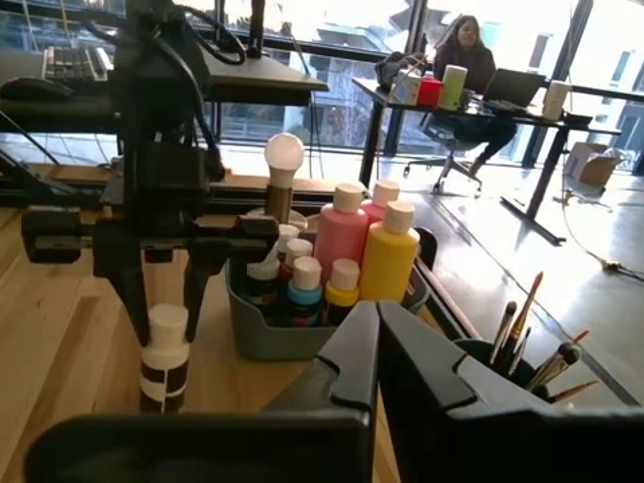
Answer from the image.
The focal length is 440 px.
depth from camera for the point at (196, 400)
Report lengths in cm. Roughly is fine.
39 centimeters.

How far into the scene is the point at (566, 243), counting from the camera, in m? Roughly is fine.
2.95 meters.

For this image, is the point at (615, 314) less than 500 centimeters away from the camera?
Yep.

